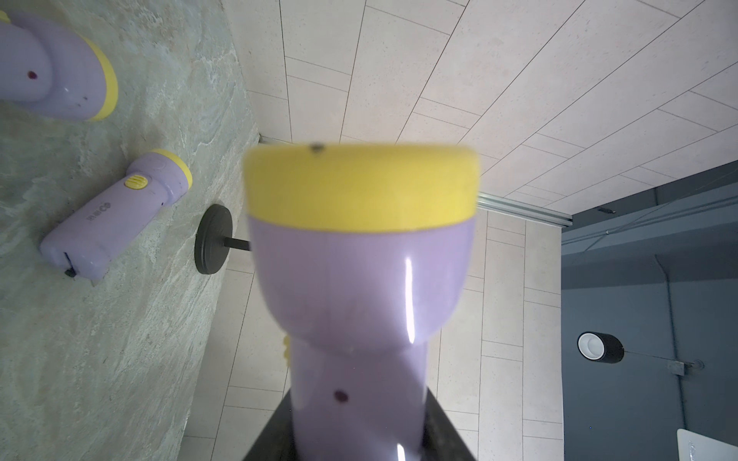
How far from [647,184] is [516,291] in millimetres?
369

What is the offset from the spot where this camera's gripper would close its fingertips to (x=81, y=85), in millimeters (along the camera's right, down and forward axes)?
(-149, -130, 43)

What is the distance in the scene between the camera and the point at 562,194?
0.697 metres

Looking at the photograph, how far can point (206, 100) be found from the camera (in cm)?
34.5

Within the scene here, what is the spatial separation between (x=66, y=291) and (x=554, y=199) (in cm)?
94.8

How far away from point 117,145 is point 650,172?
0.906m

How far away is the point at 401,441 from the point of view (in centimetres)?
6.9

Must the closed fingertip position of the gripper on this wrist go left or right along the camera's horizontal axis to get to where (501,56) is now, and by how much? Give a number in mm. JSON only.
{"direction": "right", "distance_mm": 215}

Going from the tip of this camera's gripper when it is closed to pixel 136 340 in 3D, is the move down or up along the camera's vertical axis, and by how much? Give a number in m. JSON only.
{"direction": "down", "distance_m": 0.053}

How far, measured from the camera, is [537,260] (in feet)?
2.588

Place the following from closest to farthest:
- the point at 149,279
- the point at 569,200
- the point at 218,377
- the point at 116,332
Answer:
the point at 116,332 → the point at 149,279 → the point at 218,377 → the point at 569,200

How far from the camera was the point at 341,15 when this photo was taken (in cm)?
37.1

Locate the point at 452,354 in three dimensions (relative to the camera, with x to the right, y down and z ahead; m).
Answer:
(0.247, 0.276, 0.678)

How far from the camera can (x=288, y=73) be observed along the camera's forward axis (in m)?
0.473

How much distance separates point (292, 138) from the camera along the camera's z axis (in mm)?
645

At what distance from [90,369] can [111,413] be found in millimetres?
73

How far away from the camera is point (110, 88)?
0.503 ft

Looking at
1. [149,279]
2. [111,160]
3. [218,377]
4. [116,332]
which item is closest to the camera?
[111,160]

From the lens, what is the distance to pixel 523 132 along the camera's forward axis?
20.48 inches

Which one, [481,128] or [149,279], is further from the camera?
[481,128]

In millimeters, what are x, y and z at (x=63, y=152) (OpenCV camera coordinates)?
(-201, -58, 176)

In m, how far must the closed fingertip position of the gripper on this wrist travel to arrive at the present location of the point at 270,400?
0.591

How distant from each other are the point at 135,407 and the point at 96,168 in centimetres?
26.9

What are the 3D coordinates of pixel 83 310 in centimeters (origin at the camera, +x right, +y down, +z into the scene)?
(-22.9, 5.3, 21.3)

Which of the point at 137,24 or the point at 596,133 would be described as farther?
the point at 596,133

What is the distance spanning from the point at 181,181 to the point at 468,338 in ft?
2.340

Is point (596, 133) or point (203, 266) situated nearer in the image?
point (203, 266)
